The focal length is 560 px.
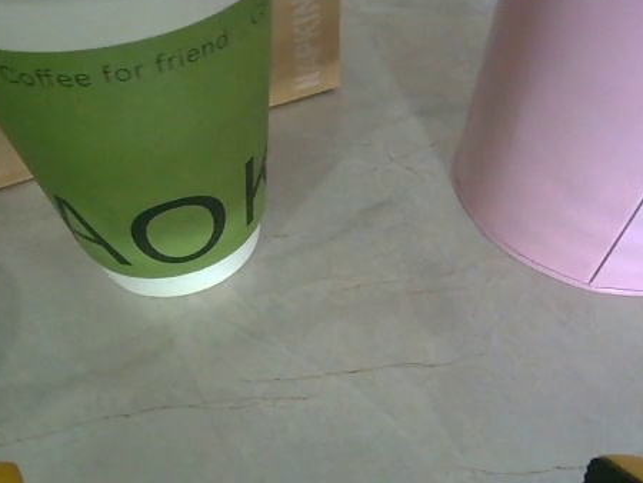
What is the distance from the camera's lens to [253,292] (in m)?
0.186

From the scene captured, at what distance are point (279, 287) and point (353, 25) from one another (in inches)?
6.83

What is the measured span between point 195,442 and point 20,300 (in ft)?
0.266

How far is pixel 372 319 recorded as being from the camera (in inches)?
7.07

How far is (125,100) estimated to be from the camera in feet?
0.386

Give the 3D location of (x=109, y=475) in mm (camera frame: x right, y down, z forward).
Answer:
(-57, 63, 145)

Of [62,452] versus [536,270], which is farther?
[536,270]

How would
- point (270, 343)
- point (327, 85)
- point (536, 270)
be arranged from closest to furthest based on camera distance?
1. point (270, 343)
2. point (536, 270)
3. point (327, 85)

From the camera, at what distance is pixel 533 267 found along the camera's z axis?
0.637 ft

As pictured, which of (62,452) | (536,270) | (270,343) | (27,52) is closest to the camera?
(27,52)

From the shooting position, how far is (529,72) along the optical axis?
16.1 centimetres

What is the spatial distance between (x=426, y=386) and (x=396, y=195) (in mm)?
80

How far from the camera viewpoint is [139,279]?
6.91 inches

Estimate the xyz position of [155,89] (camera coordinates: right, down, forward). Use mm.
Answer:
(-35, -32, 118)

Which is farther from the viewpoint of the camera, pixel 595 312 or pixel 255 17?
pixel 595 312

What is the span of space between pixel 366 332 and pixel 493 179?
6.7 cm

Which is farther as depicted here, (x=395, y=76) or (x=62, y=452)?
(x=395, y=76)

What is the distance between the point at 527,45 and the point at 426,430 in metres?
0.110

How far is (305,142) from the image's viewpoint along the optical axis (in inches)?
9.33

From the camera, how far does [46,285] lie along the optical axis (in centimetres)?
18.7

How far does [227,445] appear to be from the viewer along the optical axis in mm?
151

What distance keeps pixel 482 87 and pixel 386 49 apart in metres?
0.107

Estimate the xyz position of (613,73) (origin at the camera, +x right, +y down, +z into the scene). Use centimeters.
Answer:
(7.1, -4.1, 14.2)
